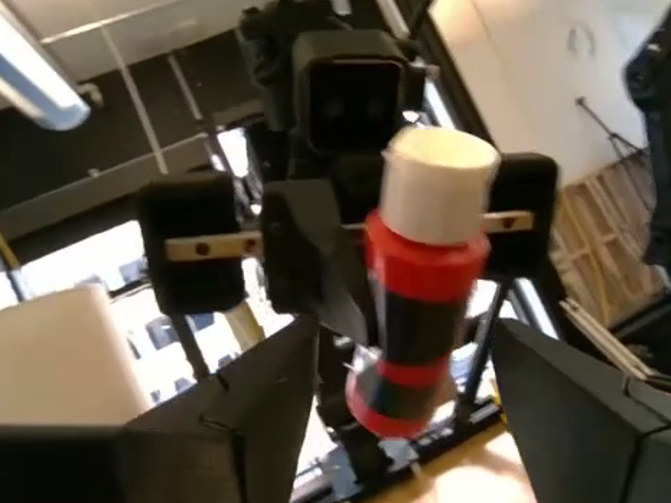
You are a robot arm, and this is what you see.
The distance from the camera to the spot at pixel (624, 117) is 124 inches.
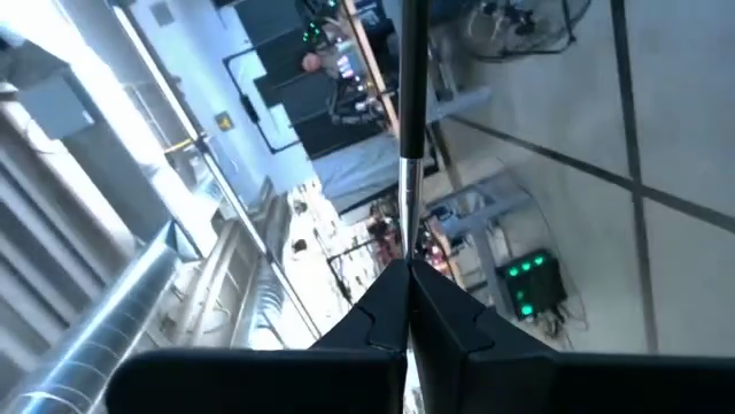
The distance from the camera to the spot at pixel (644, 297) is 86 inches.
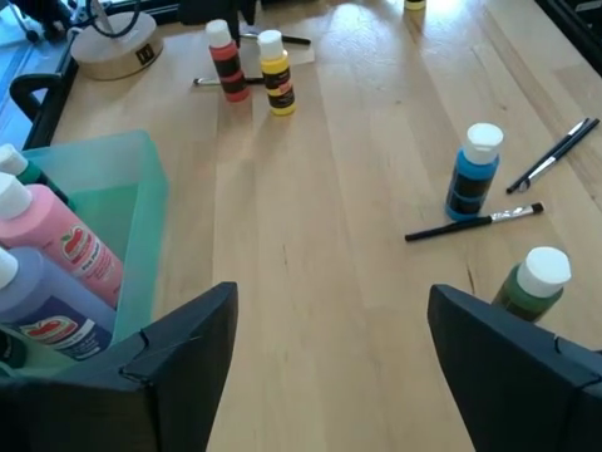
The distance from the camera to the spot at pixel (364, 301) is 14 inches.
